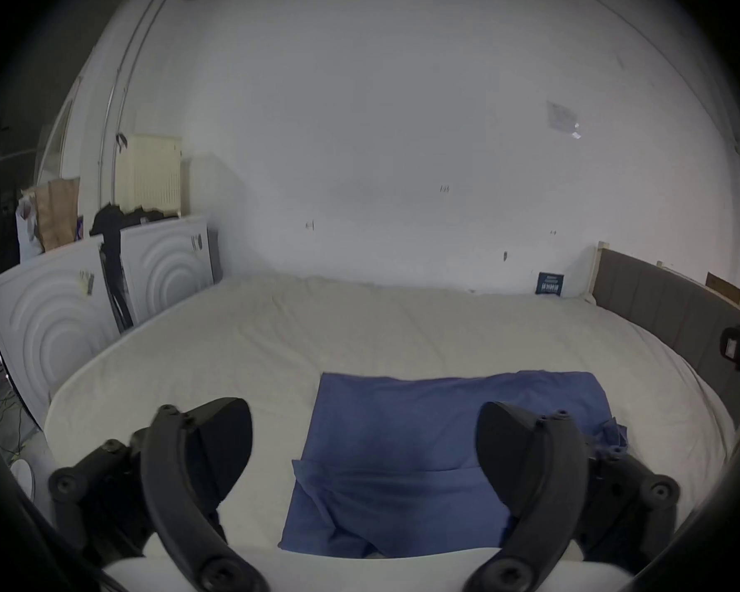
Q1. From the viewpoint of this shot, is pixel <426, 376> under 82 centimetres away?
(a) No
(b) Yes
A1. b

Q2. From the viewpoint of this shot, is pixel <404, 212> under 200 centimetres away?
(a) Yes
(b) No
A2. a

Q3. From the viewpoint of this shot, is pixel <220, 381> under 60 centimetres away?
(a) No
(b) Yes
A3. b

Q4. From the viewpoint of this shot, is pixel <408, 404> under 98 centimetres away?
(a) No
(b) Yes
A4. b

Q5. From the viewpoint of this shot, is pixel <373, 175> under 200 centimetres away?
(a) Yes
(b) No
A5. a

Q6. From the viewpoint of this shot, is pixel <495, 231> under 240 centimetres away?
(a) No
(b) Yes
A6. b

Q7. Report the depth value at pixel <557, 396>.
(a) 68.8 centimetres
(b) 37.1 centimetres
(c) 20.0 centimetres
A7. b

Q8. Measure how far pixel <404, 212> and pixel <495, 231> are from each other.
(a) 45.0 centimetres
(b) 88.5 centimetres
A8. a

